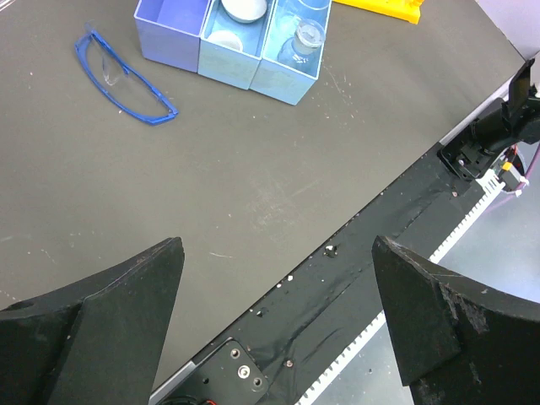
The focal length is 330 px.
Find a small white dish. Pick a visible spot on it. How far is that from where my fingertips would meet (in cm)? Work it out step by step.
Where the fingertips would meet: at (276, 245), depth ≈ 14.9 cm
Small white dish: at (225, 38), depth ≈ 42.2 cm
Ahead = object depth - fingertip depth = 42.2 - 14.9 = 27.3 cm
Right of the fingertips ≈ -6.4 cm
Down from the fingertips ≈ -23.1 cm
Straight-line distance = √(ahead² + right² + down²) = √(27.3² + (-6.4)² + (-23.1)²) = 36.3 cm
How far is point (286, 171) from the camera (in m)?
0.445
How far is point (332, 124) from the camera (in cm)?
48.4
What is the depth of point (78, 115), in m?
0.388
